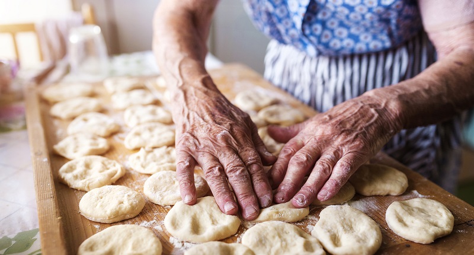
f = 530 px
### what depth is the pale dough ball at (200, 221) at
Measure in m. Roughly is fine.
0.53 m

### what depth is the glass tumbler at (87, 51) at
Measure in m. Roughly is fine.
1.07 m

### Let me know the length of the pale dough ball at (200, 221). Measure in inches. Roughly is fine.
3 in

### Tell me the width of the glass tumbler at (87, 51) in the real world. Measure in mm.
79 mm

